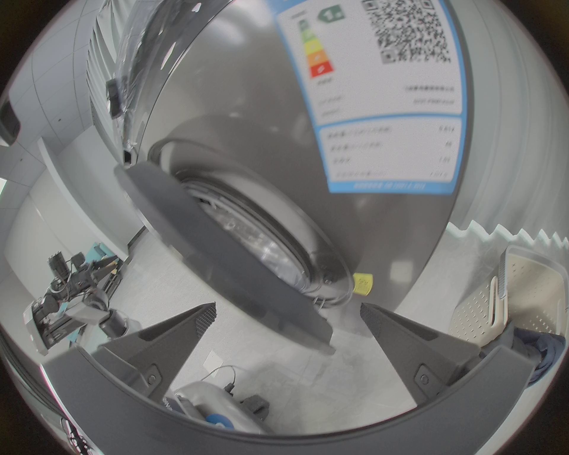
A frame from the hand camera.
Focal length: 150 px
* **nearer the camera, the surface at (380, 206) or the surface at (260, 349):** surface at (380, 206)
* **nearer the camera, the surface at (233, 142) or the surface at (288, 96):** surface at (288, 96)
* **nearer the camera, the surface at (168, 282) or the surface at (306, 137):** surface at (306, 137)
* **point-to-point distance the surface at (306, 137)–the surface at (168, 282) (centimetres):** 152
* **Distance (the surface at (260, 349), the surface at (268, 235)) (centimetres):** 62
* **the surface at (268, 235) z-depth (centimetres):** 17
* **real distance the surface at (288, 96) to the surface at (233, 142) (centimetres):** 5
